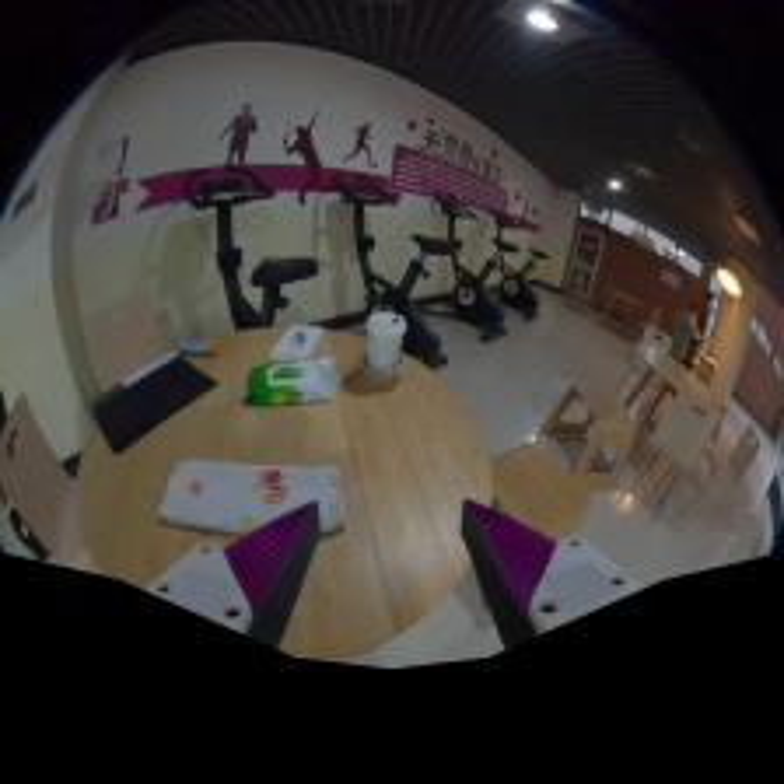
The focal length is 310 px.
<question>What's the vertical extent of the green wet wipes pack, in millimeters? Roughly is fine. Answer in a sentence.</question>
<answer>It stands 44 mm high.</answer>
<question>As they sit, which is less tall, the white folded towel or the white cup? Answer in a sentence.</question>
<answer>It's the white folded towel.</answer>
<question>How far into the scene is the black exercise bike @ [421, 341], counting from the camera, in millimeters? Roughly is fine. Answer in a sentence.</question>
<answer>I'd say 2176 mm.</answer>
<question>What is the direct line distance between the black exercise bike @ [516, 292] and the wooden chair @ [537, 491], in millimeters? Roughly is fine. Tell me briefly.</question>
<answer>Somewhere around 4008 mm.</answer>
